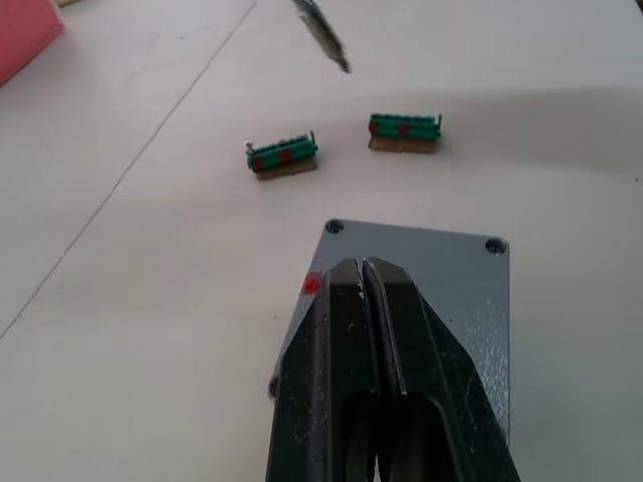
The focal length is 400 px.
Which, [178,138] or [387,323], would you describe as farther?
[178,138]

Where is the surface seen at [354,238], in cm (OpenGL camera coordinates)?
(1.3, 0.0, -15.5)

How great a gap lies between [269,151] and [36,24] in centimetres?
38.8

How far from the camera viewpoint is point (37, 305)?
9.35 inches

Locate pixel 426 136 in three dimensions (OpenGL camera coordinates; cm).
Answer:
(7.0, 6.8, -26.4)

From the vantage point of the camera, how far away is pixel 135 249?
0.831 ft

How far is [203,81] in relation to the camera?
37.7 centimetres

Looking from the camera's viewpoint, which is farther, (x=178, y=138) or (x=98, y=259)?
(x=178, y=138)

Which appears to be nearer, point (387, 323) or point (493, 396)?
point (387, 323)

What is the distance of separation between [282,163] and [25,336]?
0.611 feet

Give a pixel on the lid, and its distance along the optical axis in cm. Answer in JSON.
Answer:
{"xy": [443, 292], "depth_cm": 13.5}

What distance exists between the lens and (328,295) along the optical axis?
72 millimetres

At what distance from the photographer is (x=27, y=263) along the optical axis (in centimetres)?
26.1

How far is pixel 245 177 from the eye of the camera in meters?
0.279

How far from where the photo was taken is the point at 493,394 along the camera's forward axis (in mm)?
113

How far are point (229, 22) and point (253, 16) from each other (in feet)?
0.094

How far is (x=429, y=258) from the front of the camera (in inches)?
5.69

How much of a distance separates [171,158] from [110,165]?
53mm
